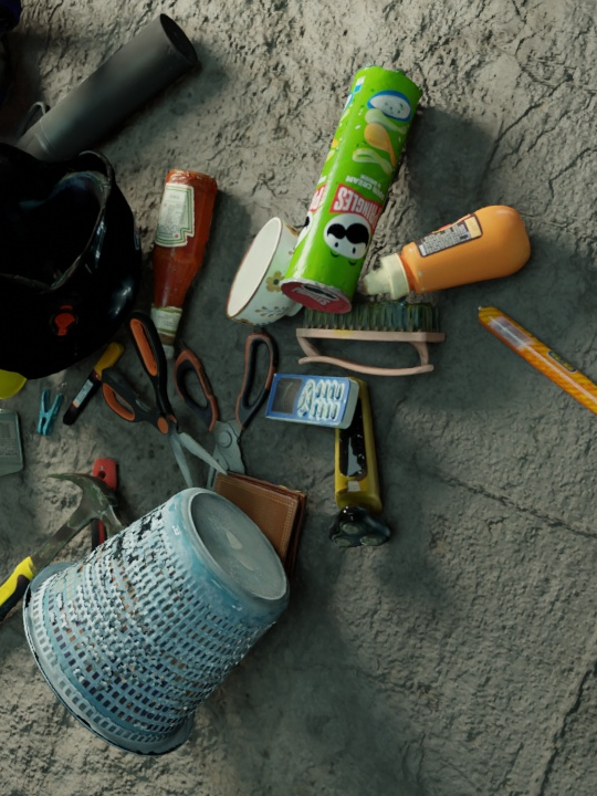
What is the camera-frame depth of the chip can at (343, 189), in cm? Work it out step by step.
Edges: (392, 69), (310, 309)
Physical size across the line of sight ~ 24.5 cm
Apparent size = sqrt((392 - 310)**2 + (309 - 69)**2) = 254 px
Focal length ~ 1010 px
Distance = focal length * physical size / apparent size = 1010 * 24.5 / 254 = 97.4 cm
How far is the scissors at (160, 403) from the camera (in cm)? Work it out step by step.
Edges: (134, 312), (216, 475)
Physical size across the line of sight ~ 20.0 cm
Apparent size = sqrt((216 - 134)**2 + (475 - 312)**2) = 182 px
Distance = focal length * physical size / apparent size = 1010 * 20.0 / 182 = 111.0 cm
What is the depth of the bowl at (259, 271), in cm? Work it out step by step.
Edges: (269, 219), (269, 324)
Physical size across the line of sight ~ 10.8 cm
Apparent size = 324 - 219 = 105 px
Distance = focal length * physical size / apparent size = 1010 * 10.8 / 105 = 103.9 cm
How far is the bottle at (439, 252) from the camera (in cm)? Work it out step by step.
Edges: (363, 278), (530, 242)
Physical size across the line of sight ~ 15.8 cm
Apparent size = sqrt((530 - 363)**2 + (278 - 242)**2) = 171 px
Distance = focal length * physical size / apparent size = 1010 * 15.8 / 171 = 93.3 cm
